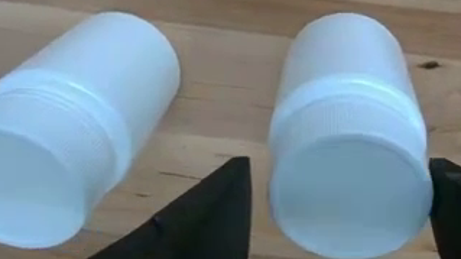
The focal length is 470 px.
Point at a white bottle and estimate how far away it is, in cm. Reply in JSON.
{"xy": [349, 142], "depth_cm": 9.4}
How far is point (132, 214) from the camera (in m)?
0.198
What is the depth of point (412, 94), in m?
0.117
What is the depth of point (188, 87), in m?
0.169
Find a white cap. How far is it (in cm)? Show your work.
Position in the image: (349, 180)
Edge pixels: (272, 177), (429, 177)
Apparent size = 429 - 272 = 157 px
Real size ~ 3.3 cm
Distance = focal length * real size / apparent size = 470 * 3.3 / 157 = 9.9 cm
